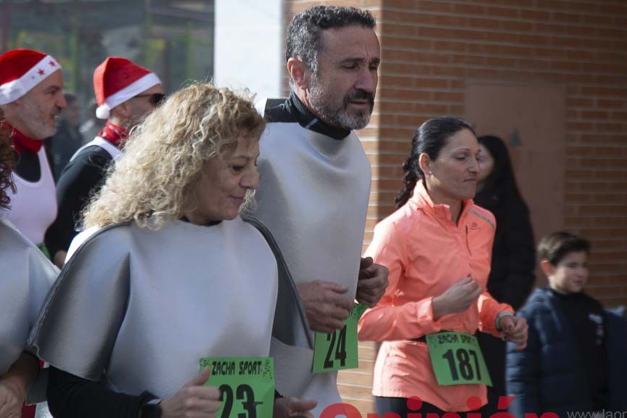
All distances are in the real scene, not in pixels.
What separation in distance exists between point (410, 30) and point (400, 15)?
0.41 ft

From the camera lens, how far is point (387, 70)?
7.24 metres

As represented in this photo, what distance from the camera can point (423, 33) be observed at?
739 cm

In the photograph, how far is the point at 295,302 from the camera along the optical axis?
10.9ft

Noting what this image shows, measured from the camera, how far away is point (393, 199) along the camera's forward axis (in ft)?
23.7

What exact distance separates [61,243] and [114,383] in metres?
2.42

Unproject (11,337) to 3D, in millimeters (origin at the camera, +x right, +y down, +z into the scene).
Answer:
(-749, 317, 2965)

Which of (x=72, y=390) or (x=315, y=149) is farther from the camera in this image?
(x=315, y=149)

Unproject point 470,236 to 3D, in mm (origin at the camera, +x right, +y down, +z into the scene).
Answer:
(651, 116, 4939)

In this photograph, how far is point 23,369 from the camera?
304cm

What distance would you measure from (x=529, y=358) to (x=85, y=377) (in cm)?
315

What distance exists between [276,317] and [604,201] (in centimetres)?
586

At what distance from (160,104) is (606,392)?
3329 mm

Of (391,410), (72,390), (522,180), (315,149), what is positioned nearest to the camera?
(72,390)

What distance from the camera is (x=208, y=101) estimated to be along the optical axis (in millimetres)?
3048

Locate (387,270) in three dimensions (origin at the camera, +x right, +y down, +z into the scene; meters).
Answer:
(0.25, 0.21, 4.00)

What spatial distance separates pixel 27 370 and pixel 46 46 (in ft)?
22.4

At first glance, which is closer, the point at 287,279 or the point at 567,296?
the point at 287,279

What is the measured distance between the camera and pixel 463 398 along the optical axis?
4.65 meters

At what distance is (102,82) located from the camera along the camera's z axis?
240 inches

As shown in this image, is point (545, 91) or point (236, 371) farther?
point (545, 91)

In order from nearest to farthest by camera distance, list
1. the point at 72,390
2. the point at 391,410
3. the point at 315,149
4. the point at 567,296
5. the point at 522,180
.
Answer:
the point at 72,390 → the point at 315,149 → the point at 391,410 → the point at 567,296 → the point at 522,180

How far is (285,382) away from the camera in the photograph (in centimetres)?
356
